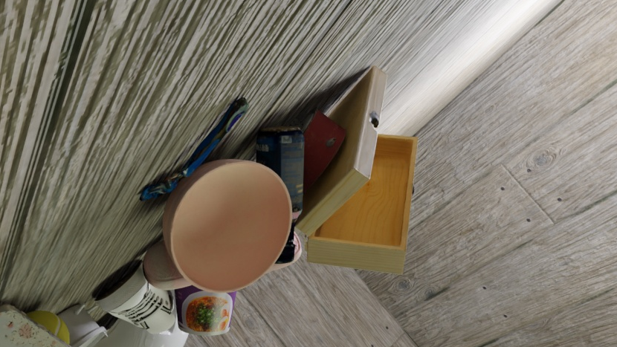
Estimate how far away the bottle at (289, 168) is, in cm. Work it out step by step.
Opposite edges: (279, 127), (279, 267)
Real size across the view ≈ 16.7 cm
Size in the image = 267 - 127 = 140 px
Focal length ≈ 680 px
Distance from the camera = focal length · real size / size in the image = 680 · 16.7 / 140 = 81.1 cm
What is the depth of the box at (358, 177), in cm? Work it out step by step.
Opposite edges: (374, 65), (348, 267)
Real size across the view ≈ 27.5 cm
Size in the image = √((374 - 348)² + (267 - 65)²) = 204 px
Distance from the camera = focal length · real size / size in the image = 680 · 27.5 / 204 = 91.7 cm
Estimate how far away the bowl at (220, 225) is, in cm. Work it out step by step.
Opposite edges: (227, 159), (227, 291)
Real size across the view ≈ 14.5 cm
Size in the image = 291 - 159 = 132 px
Distance from the camera = focal length · real size / size in the image = 680 · 14.5 / 132 = 74.7 cm
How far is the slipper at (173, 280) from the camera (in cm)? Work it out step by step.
Opposite edges: (141, 266), (301, 256)
Real size across the view ≈ 22.2 cm
Size in the image = √((301 - 141)² + (266 - 256)²) = 160 px
Distance from the camera = focal length · real size / size in the image = 680 · 22.2 / 160 = 94.3 cm
